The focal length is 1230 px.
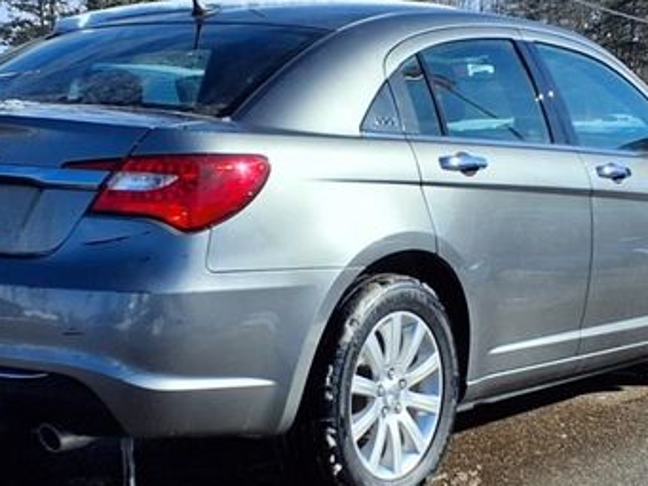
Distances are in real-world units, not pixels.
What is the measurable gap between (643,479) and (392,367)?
1.09m

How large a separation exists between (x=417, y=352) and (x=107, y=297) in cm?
114

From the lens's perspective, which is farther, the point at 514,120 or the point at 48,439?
the point at 514,120

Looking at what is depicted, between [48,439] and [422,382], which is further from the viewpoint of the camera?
[422,382]

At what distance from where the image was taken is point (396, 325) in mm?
3853

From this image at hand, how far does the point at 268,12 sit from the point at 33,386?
1.73 metres

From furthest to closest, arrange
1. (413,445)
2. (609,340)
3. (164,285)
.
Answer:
(609,340), (413,445), (164,285)

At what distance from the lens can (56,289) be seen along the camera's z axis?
130 inches

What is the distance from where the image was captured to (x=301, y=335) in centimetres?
353

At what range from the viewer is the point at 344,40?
4029 mm

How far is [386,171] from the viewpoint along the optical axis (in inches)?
150

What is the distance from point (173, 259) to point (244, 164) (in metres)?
0.35

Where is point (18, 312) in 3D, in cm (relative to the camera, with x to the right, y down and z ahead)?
(-83, 19, 333)

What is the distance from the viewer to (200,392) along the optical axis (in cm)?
337

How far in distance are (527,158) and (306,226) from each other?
1.20m

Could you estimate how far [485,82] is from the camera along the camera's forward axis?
14.8ft

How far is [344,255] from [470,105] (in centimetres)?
103

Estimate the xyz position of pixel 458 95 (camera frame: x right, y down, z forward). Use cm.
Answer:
(48, -52, 435)

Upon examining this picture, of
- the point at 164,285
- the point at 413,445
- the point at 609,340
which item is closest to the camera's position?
the point at 164,285

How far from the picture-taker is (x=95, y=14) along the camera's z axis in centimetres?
502

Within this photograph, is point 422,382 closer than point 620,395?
Yes

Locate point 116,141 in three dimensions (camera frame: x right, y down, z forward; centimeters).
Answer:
(-57, -28, 340)

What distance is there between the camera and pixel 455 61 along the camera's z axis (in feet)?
14.4
